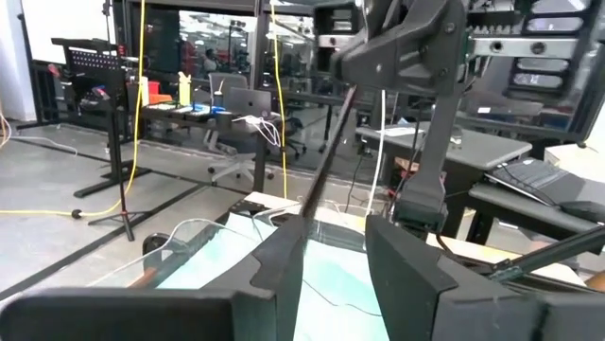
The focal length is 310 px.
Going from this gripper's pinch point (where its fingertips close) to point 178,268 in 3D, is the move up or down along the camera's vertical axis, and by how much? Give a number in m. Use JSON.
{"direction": "down", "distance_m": 0.132}

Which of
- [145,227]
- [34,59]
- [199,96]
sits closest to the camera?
[145,227]

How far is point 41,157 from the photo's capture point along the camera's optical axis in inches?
117.70

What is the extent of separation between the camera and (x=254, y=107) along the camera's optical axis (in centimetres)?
219.7

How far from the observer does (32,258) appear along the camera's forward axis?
5.531ft

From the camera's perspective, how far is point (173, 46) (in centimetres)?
340.3

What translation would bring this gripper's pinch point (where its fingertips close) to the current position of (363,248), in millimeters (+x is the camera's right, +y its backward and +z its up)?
(101, -477, -125)

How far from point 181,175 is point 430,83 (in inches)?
121.75

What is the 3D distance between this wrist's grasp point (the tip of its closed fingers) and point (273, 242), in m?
0.04

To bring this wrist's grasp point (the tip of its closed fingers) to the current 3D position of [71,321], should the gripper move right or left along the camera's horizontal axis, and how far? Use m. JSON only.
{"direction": "left", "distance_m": 0.038}

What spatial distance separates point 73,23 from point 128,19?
0.52 metres

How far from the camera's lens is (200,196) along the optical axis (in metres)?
2.65

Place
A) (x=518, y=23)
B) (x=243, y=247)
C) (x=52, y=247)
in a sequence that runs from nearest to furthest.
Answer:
(x=518, y=23), (x=243, y=247), (x=52, y=247)

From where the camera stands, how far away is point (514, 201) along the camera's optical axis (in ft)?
2.65

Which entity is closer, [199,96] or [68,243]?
[68,243]

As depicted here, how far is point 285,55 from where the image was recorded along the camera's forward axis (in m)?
3.34

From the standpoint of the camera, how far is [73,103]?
2090 millimetres

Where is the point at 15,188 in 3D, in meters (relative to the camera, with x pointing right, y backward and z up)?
(-2.262, -2.364, -0.121)

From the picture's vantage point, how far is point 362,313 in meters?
0.45

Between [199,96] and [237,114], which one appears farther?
[199,96]

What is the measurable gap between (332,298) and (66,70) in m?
2.42

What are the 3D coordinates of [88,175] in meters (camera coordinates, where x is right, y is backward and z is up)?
(-1.957, -2.733, -0.020)

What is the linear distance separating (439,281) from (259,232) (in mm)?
553

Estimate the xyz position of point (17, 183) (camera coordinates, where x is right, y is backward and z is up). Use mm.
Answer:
(-2328, -2449, -79)

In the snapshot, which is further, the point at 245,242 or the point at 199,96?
the point at 199,96

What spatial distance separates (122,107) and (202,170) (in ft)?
4.13

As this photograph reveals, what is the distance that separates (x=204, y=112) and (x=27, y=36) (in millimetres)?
3066
